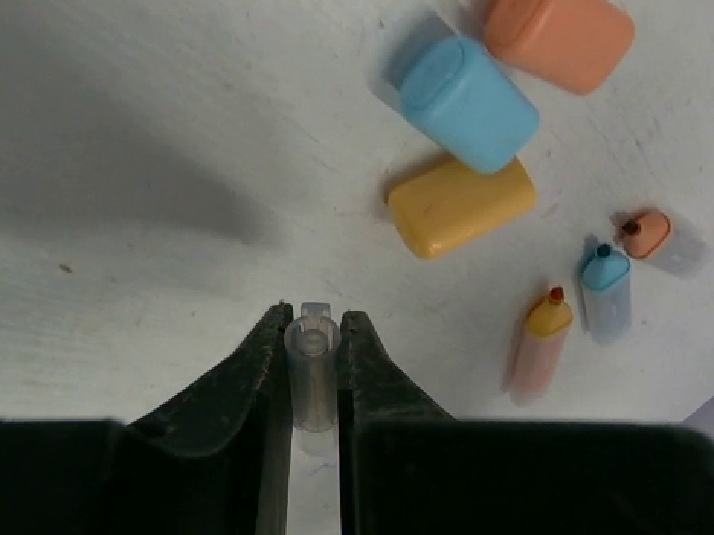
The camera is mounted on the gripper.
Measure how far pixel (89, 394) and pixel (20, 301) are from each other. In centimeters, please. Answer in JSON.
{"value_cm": 4.5}
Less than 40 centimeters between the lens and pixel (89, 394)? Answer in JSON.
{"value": true}
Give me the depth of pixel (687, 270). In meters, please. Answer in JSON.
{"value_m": 0.313}
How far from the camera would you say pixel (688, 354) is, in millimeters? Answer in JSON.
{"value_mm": 502}
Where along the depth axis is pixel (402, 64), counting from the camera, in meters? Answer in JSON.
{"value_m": 0.147}
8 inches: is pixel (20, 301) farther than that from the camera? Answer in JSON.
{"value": false}
